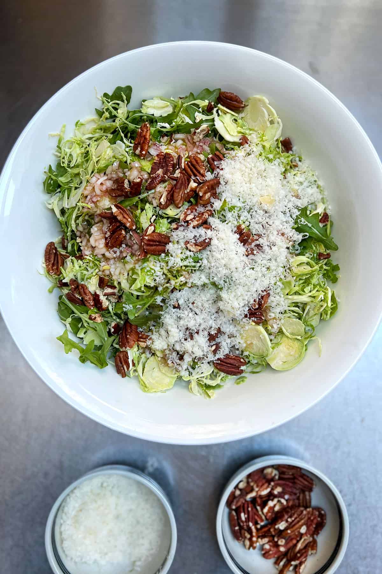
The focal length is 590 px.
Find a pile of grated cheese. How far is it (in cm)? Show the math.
Pixel: (229, 258)
Opposite edges: (177, 370), (280, 163)
Size in pixels = sqrt((280 - 177)**2 + (370 - 163)**2) = 231 px
Real size ~ 18.8 cm
Depth = focal length * real size / size in pixels = 590 * 18.8 / 231 = 48.0 cm
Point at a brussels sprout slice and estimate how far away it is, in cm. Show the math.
Pixel: (262, 117)
Opposite edges: (248, 98), (278, 137)
Size in pixels = sqrt((278 - 248)**2 + (137 - 98)**2) = 49 px
Real size ~ 4.3 cm
Depth = focal length * real size / size in pixels = 590 * 4.3 / 49 = 51.8 cm
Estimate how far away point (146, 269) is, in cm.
47.1
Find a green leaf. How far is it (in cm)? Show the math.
Pixel: (83, 350)
Opposite edges: (57, 337), (107, 364)
Size in pixels = sqrt((107 - 57)**2 + (364 - 337)**2) = 57 px
Real size ~ 4.8 cm
Depth = focal length * real size / size in pixels = 590 * 4.8 / 57 = 49.7 cm
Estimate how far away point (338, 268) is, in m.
0.512
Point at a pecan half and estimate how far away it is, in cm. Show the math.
Pixel: (159, 169)
Opposite edges: (149, 190), (168, 153)
Size in pixels = sqrt((168 - 149)**2 + (190 - 153)**2) = 42 px
Real size ~ 3.4 cm
Depth = focal length * real size / size in pixels = 590 * 3.4 / 42 = 47.8 cm
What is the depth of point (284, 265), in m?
0.486
